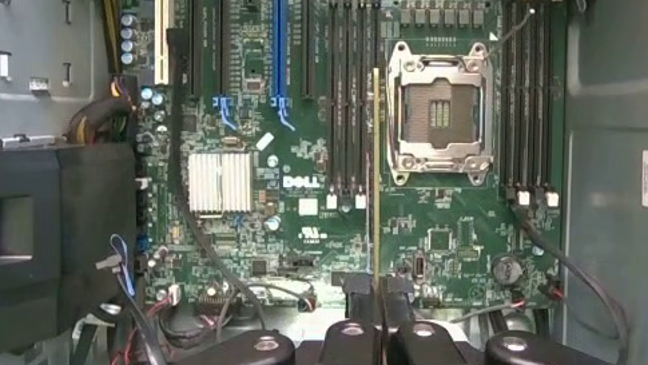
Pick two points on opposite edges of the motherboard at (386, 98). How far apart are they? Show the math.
True span: about 30.5 cm
Edge pixels: (141, 102), (563, 96)
Span in pixels = sqrt((563 - 141)^2 + (102 - 96)^2) = 422 px
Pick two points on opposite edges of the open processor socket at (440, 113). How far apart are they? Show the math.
True span: about 8.4 cm
Edge pixels: (440, 55), (440, 171)
Span in pixels = 171 - 55 = 116 px
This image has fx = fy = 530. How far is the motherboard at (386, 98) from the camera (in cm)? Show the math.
Distance = focal length * true span / span in pixels = 530 * 30.5 / 422 = 38.3 cm
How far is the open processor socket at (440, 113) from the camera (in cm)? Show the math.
Distance = focal length * true span / span in pixels = 530 * 8.4 / 116 = 38.4 cm
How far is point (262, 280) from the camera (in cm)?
38.8
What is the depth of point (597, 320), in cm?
33.8
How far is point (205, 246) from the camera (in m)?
0.377
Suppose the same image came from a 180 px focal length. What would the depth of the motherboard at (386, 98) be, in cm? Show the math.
Distance = focal length * true span / span in pixels = 180 * 30.5 / 422 = 13.0 cm
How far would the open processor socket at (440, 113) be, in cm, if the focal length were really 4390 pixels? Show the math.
Distance = focal length * true span / span in pixels = 4390 * 8.4 / 116 = 317.9 cm
